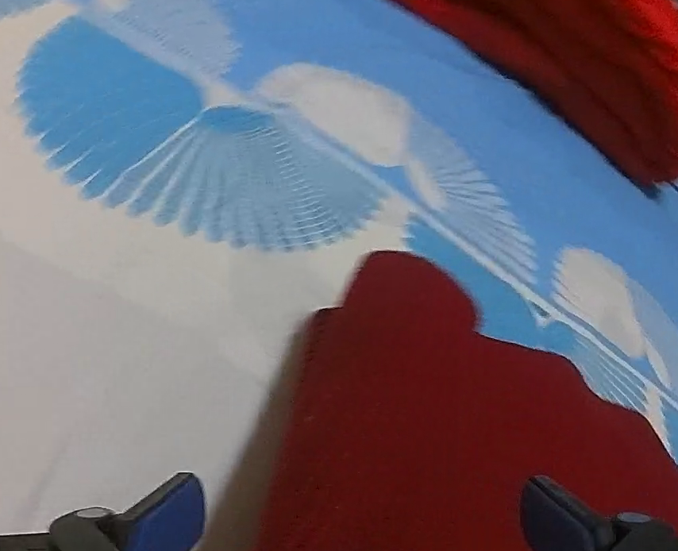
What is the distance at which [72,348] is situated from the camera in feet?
0.754

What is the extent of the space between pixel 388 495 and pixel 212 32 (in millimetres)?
370

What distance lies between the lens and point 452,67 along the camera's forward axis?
659 mm

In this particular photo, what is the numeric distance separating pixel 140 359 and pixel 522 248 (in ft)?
1.125

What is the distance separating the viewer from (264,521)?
0.656 feet

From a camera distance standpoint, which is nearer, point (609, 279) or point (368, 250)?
point (368, 250)

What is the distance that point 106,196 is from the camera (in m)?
0.287

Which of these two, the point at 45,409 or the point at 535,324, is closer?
the point at 45,409

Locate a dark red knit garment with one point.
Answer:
(447, 445)

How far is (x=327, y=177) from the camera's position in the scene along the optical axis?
0.393 meters

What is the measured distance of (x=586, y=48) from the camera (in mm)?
679

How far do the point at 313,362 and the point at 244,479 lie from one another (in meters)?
0.063

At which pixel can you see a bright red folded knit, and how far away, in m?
(556,24), 0.666 m

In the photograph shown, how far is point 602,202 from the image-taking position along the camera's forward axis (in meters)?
0.670

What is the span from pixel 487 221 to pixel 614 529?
1.292 ft

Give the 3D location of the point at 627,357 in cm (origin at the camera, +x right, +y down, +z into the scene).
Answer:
(25.5, 6.8, 47.7)

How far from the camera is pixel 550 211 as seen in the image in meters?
0.559

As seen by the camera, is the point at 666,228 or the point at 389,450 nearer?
the point at 389,450

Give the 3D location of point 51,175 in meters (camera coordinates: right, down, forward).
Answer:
(-0.147, -0.054, 0.276)
